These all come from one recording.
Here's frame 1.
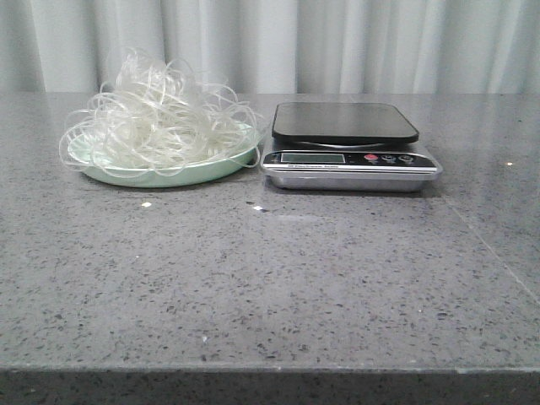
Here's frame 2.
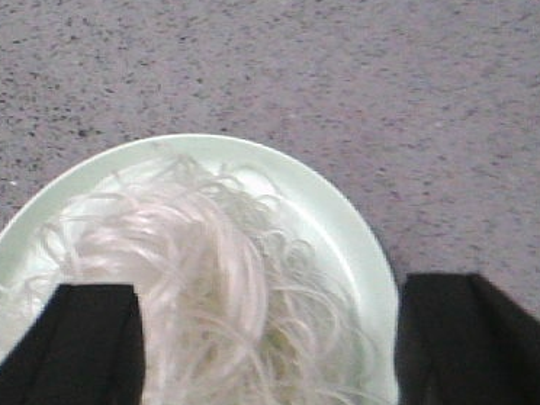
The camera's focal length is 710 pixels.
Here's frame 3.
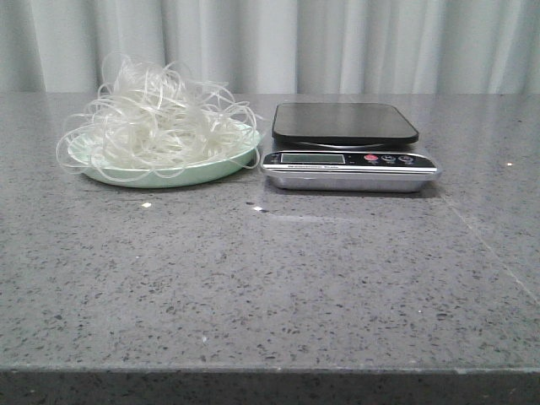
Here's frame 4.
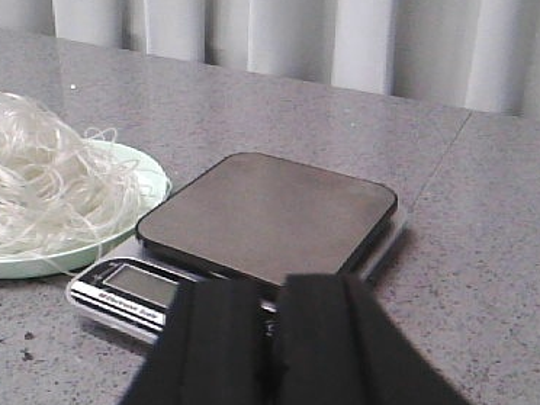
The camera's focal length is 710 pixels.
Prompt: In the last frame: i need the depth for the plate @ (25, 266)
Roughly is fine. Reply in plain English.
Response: The depth is 46 centimeters.

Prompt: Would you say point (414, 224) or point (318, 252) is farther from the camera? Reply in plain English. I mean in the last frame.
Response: point (414, 224)

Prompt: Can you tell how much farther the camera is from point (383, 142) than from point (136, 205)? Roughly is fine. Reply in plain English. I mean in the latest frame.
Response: Estimated 16 centimeters.

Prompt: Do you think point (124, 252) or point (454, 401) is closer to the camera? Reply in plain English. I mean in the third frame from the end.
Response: It's point (454, 401).

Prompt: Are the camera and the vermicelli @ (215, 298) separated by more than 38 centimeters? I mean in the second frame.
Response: no

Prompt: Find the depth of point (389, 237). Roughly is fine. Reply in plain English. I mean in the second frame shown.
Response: It's roughly 34 centimeters from the lens.

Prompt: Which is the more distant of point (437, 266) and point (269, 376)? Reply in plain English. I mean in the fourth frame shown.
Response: I think point (437, 266).

